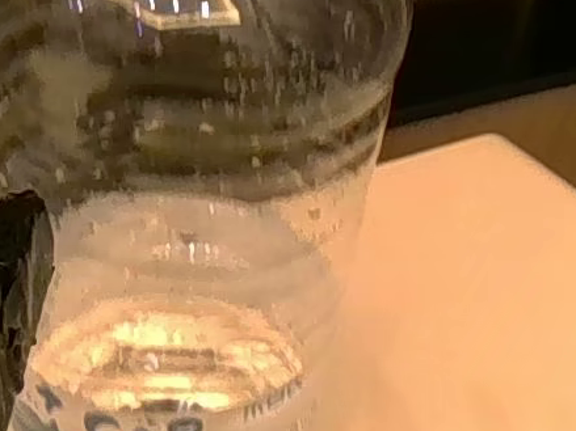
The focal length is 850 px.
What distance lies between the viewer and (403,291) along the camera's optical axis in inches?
11.70

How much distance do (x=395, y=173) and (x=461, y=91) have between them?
0.249 meters

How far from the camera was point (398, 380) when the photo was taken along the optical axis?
260 mm

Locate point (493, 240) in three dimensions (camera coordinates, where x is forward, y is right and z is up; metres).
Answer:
(0.328, 0.080, -0.010)

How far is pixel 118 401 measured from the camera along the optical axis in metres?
0.138

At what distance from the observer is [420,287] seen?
300 mm

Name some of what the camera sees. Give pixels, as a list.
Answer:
- water bottle [180, 246]

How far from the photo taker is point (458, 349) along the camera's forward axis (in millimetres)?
276

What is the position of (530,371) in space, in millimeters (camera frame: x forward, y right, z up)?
(269, 79, -51)

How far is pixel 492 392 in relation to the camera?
0.853 feet

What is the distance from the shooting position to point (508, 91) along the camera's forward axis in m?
0.609

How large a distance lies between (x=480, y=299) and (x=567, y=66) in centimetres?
41.0

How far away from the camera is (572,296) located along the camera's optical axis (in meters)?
0.304

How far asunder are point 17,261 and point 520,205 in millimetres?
280
